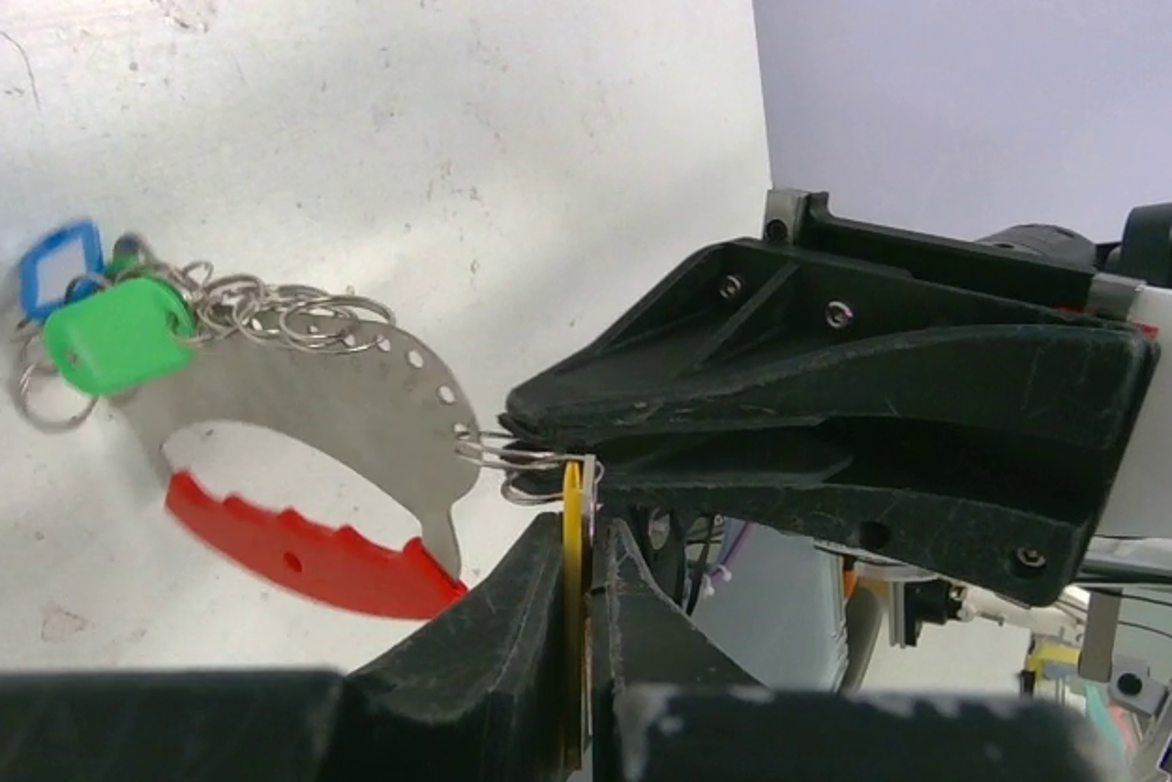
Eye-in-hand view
If the image is split into two equal columns numbered 0 and 1 from the left, which holds the green tag near (117, 334), column 1 or column 0?

column 0

Bucketing x into two bins where bin 0 is the right half, which does the green tag near (117, 334) fall in, column 1 or column 0?

column 1

If a marble started at the blue tag near (62, 259) and rolled straight toward the right edge of the photo, would it cross the photo's centre line?

yes

